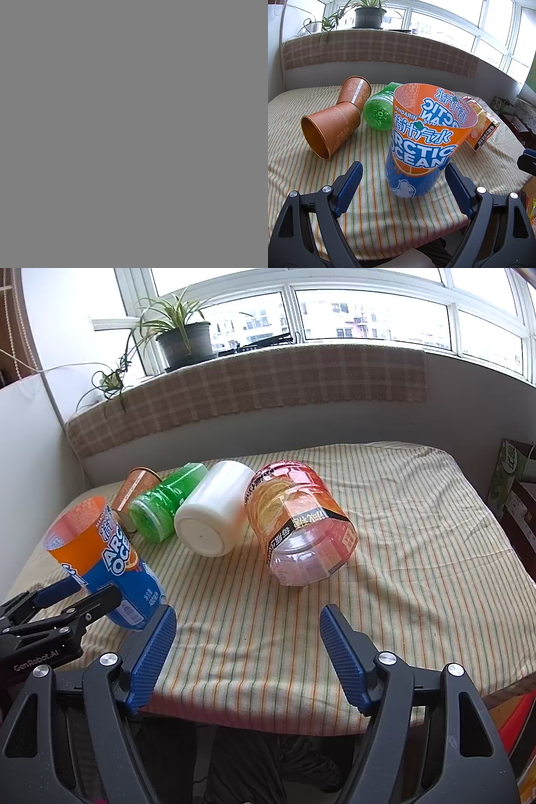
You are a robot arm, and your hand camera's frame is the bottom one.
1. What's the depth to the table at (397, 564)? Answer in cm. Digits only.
23
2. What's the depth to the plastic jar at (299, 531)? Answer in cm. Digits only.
19
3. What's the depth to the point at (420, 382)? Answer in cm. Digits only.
41
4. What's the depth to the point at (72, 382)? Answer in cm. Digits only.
51
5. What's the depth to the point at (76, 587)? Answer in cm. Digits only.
21
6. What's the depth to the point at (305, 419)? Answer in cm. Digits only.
51
